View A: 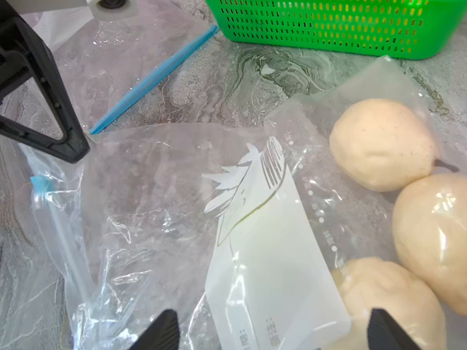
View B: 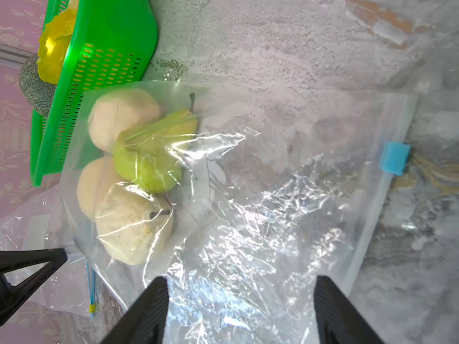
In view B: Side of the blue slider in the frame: right.
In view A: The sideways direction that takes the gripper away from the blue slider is right.
